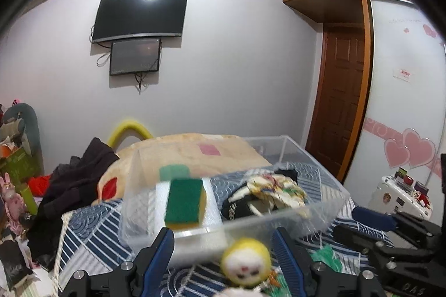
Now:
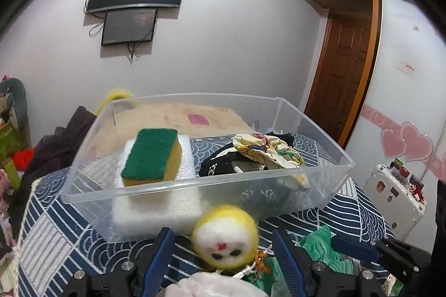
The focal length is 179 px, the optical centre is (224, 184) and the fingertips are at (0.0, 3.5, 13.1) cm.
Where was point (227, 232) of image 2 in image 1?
[247, 258]
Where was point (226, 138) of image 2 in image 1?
[240, 175]
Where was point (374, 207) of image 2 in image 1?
[373, 224]
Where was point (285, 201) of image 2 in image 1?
[292, 229]
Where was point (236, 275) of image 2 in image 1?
[255, 288]
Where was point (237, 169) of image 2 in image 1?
[252, 207]
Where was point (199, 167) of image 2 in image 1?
[221, 206]
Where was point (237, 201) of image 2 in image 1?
[253, 233]
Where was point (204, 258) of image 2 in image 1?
[231, 278]
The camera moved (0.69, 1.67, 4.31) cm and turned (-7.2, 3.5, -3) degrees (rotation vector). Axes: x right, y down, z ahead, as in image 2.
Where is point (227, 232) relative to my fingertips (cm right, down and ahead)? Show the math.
Same point in image 1: (247, 258)
Lens distortion: small
Corrected for the turn = (247, 258) rotated by (7.2, -3.5, 3) degrees = (232, 233)
Shift in x = 232 - 227 = 5 px, too small to triangulate
Depth by eye ≈ 10.8 cm
Right of the camera = (x - centre x) * depth / focal length = (227 - 224) * 10.8 / 179 = 0.2 cm
Down from the camera = (y - centre y) * depth / focal length = (232 - 184) * 10.8 / 179 = 2.9 cm
Offset = (right, down, depth) - fingertips = (0.2, 2.9, 10.8) - (0.0, 3.5, 13.1) = (0.2, -0.6, -2.3) cm
Between the fingers? maybe
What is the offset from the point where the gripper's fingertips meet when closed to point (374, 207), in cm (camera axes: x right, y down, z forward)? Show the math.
Same point in image 1: (373, 224)
Lens distortion: too large to triangulate
Depth by eye ≈ 21.8 cm
Right of the camera ≈ 25.0 cm
Down from the camera ≈ 3.8 cm
Offset = (right, down, depth) - fingertips = (25.0, 3.8, 21.8) - (0.0, 3.5, 13.1) = (25.0, 0.3, 8.7) cm
Between the fingers? no
